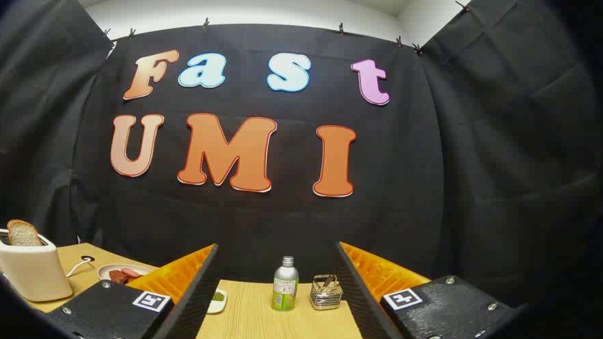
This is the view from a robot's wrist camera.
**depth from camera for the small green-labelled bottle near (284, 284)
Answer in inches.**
18.0

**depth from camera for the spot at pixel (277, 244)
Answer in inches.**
30.3

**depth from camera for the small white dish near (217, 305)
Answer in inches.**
17.1

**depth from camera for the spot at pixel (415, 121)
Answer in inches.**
34.1

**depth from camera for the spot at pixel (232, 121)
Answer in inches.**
32.7

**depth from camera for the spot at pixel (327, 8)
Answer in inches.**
45.9

